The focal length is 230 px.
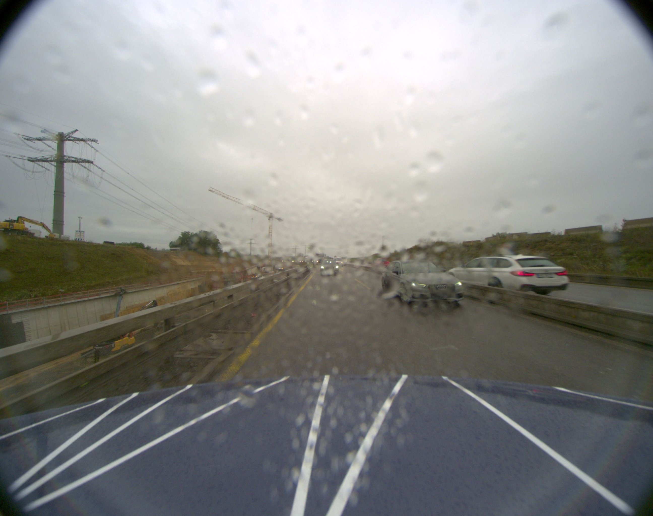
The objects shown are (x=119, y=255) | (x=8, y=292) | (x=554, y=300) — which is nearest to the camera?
(x=554, y=300)

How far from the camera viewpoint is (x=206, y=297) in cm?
5976

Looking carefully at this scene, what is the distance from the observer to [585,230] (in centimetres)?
2262

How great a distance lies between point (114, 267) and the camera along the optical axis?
49936mm

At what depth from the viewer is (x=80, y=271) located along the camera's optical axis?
42342 millimetres

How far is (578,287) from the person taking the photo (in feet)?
19.0

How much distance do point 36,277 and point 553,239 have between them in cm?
6810

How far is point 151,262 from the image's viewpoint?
62156 mm

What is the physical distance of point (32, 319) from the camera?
29621 millimetres

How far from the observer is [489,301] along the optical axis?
737 centimetres

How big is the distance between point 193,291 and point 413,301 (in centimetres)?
7100

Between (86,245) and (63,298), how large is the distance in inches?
989

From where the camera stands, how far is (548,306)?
17.4ft

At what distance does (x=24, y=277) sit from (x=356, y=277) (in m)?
50.2

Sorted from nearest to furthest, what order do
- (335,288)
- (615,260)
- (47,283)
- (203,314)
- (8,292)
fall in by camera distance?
1. (203,314)
2. (335,288)
3. (615,260)
4. (8,292)
5. (47,283)

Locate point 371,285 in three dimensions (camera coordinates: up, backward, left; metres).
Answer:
(-1.45, -13.65, -2.60)

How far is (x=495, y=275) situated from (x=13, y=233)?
75.7 meters

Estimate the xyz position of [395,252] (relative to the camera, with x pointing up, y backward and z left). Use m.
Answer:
(2.57, -70.14, -20.57)

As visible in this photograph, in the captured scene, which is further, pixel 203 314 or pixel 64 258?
pixel 64 258

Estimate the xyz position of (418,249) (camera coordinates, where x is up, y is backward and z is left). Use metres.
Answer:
(2.28, -47.44, -18.78)

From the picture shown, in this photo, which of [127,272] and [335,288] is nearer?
[335,288]

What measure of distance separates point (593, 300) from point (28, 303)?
50624mm

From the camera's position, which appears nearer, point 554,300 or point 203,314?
point 203,314
